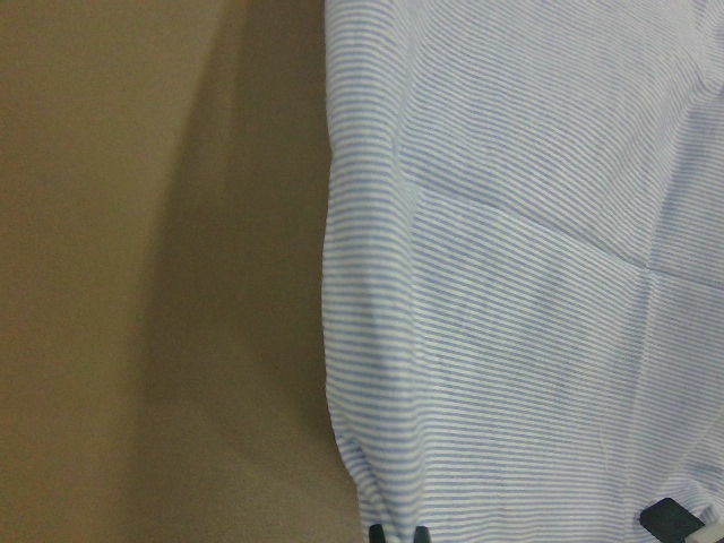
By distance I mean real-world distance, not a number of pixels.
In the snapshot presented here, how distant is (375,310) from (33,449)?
11.9 centimetres

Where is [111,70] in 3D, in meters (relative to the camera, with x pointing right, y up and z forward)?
(-0.082, 0.066, 0.171)

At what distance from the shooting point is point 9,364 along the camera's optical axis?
163 mm

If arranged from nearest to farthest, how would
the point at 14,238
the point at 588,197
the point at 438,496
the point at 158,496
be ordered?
1. the point at 14,238
2. the point at 158,496
3. the point at 438,496
4. the point at 588,197

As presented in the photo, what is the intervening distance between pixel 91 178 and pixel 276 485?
12.8cm

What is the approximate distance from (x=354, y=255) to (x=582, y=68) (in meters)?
0.161

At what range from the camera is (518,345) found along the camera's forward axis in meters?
0.228

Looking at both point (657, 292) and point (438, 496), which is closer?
point (438, 496)

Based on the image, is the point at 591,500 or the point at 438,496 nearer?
the point at 438,496

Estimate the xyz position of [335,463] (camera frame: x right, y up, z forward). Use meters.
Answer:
(-0.011, -0.074, 0.207)

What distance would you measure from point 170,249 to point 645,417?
0.249 meters

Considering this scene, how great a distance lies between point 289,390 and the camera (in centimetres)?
19.9

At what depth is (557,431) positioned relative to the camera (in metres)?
0.247

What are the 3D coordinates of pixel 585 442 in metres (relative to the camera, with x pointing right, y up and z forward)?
(0.109, -0.082, 0.257)

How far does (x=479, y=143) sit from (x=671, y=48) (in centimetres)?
14.2

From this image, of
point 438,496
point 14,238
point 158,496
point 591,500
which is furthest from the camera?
point 591,500

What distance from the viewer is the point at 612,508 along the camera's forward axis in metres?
0.267

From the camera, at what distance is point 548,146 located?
22.5cm

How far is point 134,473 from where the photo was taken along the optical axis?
0.589ft

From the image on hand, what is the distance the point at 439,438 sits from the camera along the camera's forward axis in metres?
0.210

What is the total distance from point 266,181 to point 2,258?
0.284 feet

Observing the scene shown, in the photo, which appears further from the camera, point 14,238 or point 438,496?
point 438,496

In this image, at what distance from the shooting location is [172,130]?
179mm
